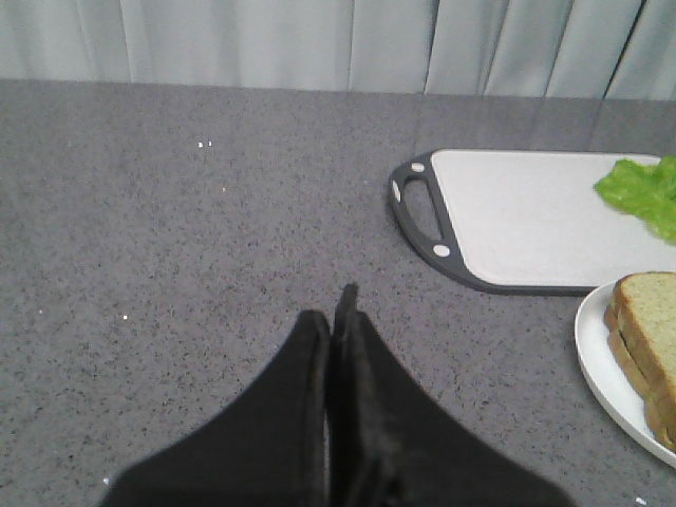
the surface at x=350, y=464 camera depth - 8.1 centimetres
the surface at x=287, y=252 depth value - 47.3 centimetres
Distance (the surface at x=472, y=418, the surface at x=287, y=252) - 21.2 centimetres
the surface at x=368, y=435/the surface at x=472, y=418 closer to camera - the surface at x=368, y=435
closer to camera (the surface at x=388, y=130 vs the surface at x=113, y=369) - the surface at x=113, y=369
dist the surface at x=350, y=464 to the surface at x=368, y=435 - 1.1 centimetres
